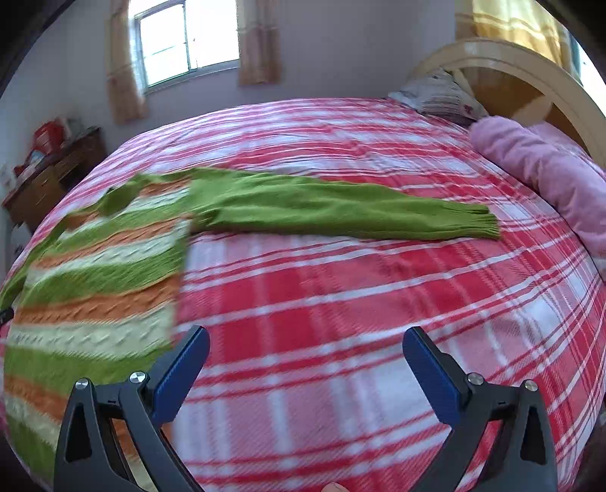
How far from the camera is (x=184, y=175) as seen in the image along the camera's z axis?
358mm

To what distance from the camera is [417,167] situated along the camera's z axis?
0.36 m

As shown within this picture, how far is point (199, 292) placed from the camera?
18.8 cm

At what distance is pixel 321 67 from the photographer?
154.0cm

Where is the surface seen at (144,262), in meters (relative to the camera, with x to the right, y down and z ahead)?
(-0.178, 0.002, 0.212)

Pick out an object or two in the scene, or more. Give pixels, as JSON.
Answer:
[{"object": "pink blanket", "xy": [542, 167]}]

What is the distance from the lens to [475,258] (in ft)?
0.65

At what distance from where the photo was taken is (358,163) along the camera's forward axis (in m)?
0.36

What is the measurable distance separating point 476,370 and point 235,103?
2.31 metres

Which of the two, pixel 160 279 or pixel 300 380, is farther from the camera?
pixel 160 279

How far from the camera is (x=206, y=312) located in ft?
0.57

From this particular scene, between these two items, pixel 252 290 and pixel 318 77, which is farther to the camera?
pixel 318 77

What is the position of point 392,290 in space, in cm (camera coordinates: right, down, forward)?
(7.1, 2.4, 18.0)

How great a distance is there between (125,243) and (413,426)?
35.6 centimetres

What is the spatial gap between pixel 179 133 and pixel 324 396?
0.96 meters

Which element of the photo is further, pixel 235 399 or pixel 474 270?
pixel 474 270

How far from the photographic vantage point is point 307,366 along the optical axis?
0.14 meters

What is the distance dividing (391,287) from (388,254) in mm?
40
